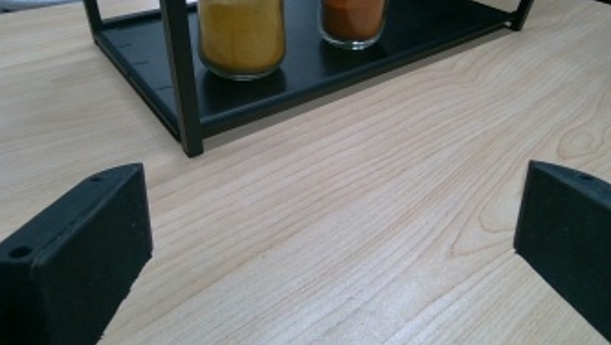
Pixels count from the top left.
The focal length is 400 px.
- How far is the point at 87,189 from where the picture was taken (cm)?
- That's 7.8 centimetres.
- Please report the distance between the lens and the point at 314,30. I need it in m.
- Somewhere near 0.455 metres.
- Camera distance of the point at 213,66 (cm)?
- Roughly 34.8 centimetres from the viewpoint.
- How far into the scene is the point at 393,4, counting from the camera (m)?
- 0.531 metres or so.
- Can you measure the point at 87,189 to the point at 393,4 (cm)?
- Around 53.3 centimetres.
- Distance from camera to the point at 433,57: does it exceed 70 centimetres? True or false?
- false
